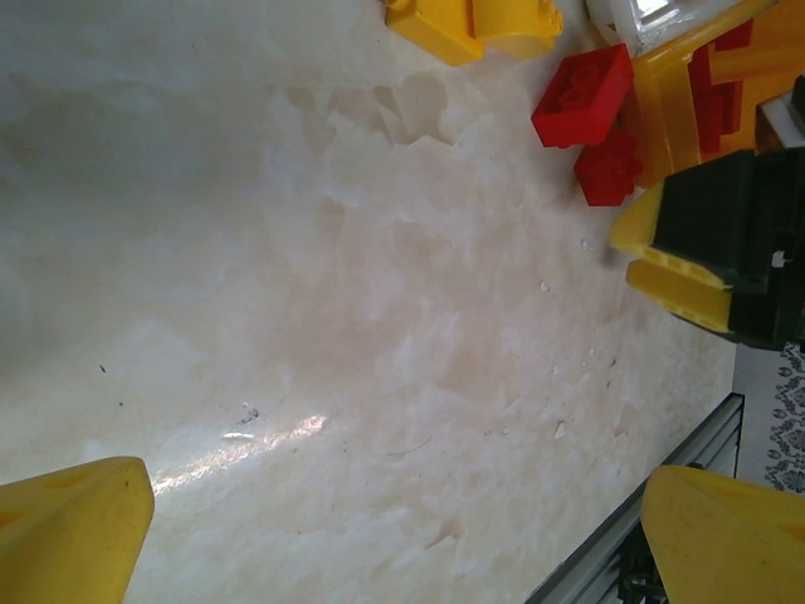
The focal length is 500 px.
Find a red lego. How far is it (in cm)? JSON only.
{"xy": [582, 100], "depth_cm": 23.3}
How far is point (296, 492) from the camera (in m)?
0.173
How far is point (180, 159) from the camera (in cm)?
13.3
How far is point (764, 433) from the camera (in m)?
0.679
